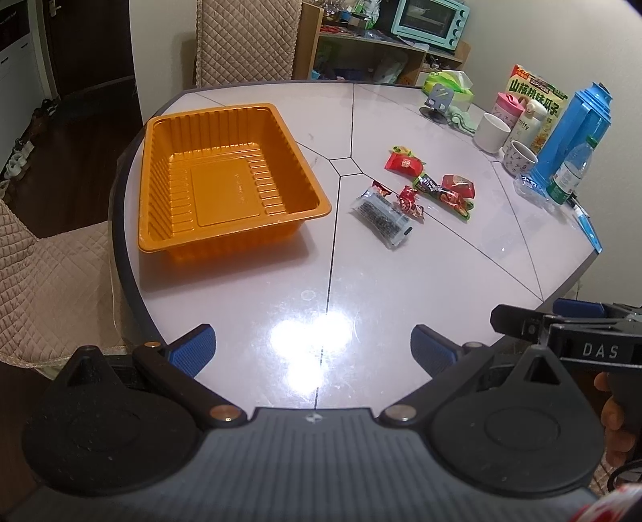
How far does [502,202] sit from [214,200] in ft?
1.85

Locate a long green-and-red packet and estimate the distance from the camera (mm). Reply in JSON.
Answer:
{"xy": [441, 193], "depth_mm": 475}

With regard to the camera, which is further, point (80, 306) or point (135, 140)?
point (80, 306)

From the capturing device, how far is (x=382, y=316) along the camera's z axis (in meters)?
0.35

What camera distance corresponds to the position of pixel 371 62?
57.91 inches

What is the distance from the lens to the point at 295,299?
34.2 centimetres

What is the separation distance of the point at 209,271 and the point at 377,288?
0.21 m

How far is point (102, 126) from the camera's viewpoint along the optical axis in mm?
1657

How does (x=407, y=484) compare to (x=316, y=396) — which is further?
(x=316, y=396)

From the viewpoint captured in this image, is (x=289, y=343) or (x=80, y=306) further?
(x=80, y=306)

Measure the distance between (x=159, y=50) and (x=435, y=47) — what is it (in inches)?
55.68

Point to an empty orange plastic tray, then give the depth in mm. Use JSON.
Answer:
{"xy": [161, 225], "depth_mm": 325}

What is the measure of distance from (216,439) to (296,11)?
1.40m

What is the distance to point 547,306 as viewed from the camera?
39.9 cm

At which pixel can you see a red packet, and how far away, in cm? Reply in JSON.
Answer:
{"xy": [403, 163], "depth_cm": 50.3}

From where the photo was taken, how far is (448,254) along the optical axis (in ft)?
1.39

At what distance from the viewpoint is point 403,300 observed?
0.36 metres

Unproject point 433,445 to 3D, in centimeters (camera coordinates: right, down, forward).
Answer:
(2.4, 3.8, 4.7)

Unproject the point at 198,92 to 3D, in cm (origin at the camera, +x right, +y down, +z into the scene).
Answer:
(-27.3, -38.4, 60.2)

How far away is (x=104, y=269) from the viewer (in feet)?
2.12
